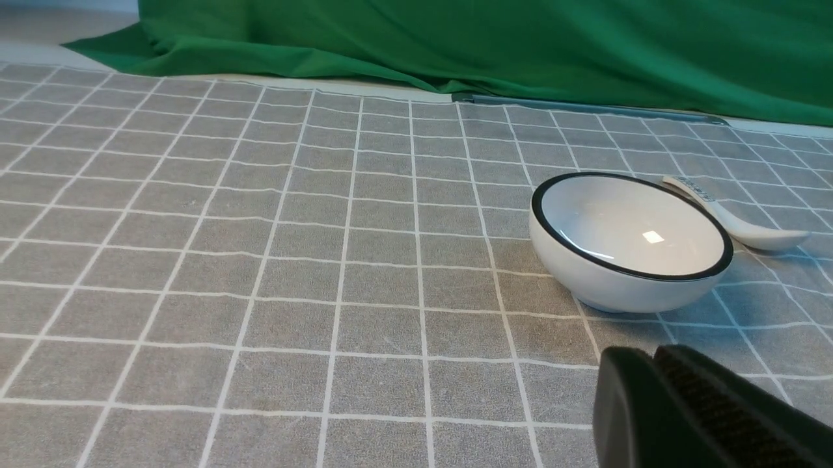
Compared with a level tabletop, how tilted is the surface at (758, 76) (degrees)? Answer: 89°
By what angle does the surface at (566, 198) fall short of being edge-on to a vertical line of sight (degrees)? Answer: 31°
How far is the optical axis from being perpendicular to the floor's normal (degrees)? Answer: 34°
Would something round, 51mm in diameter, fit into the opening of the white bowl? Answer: Yes
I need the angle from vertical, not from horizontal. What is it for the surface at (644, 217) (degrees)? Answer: 39°
